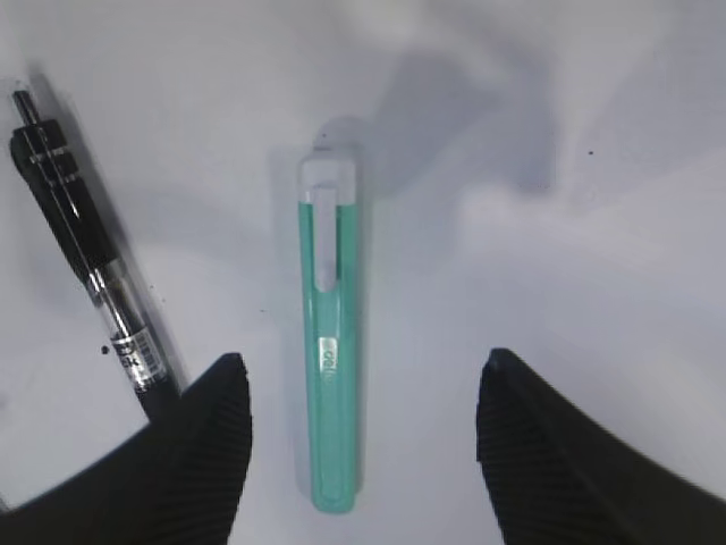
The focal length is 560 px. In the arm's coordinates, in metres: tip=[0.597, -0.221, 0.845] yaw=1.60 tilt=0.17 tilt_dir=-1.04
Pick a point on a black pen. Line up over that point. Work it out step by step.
Black pen: at (43, 159)
Spot straight below the gripper: (380, 260)
Offset right in the image ~ -0.090 m
Offset up in the image ~ 0.029 m
Image right, in the arm's axes = (cos(yaw), sin(yaw)) = (cos(1.60), sin(1.60)) = (-0.029, 1.000)
Image up, in the arm's axes = (-sin(yaw), cos(yaw)) = (-1.000, -0.029)
Move = offset right * image right + offset up * image up = -0.090 * (-0.029, 1.000) + 0.029 * (-1.000, -0.029) = (-0.026, -0.091) m
New position = tip + move = (0.597, -0.221) + (-0.026, -0.091) = (0.571, -0.312) m
Length of the move = sqrt((-0.026)**2 + (-0.091)**2) = 0.095 m
Lined up already (within 0.02 m)? 0.095 >= 0.02, so no
